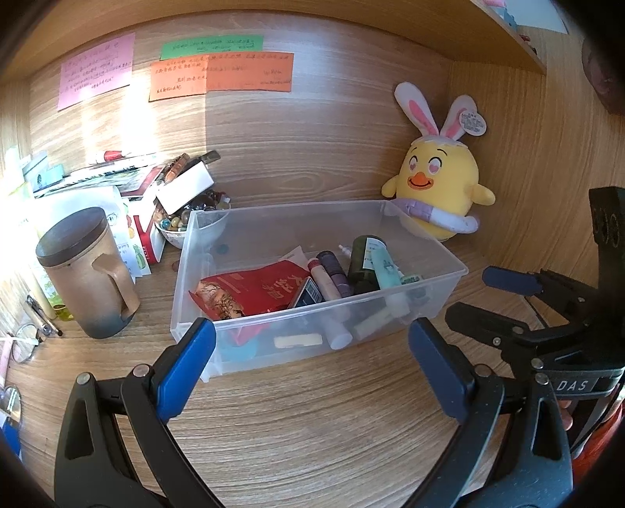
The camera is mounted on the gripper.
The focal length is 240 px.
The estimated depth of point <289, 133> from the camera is 33.5 centimetres.
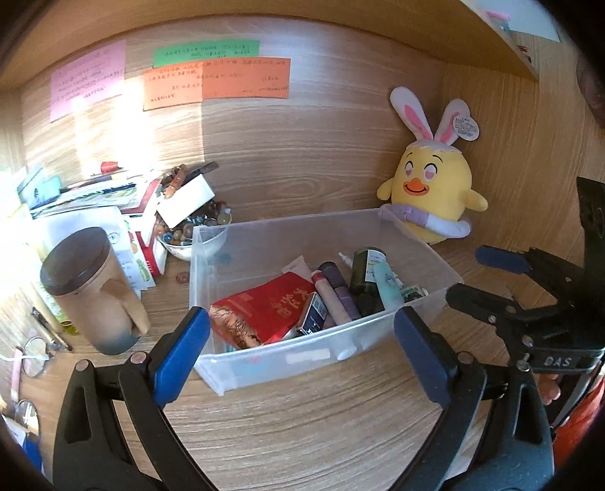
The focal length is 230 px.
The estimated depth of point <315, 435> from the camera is 14.6 centimetres.
